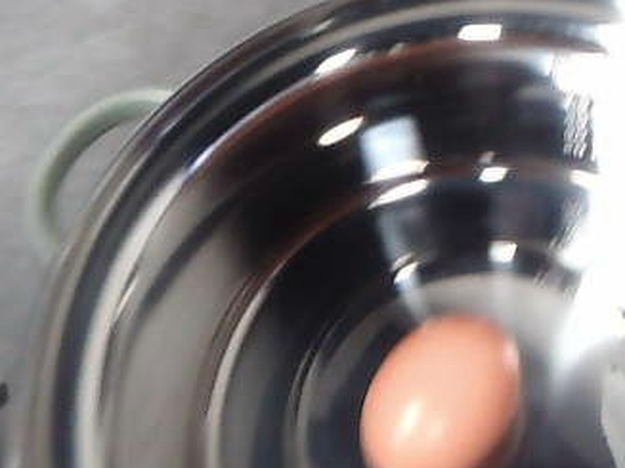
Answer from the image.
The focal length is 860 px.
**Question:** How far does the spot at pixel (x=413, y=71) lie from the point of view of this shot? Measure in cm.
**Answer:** 26cm

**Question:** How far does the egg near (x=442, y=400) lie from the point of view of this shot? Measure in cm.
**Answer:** 25cm

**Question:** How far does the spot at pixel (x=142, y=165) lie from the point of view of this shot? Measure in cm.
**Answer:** 25cm

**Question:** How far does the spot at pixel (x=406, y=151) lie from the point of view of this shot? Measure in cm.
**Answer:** 28cm

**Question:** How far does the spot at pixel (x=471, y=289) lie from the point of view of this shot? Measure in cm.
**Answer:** 31cm

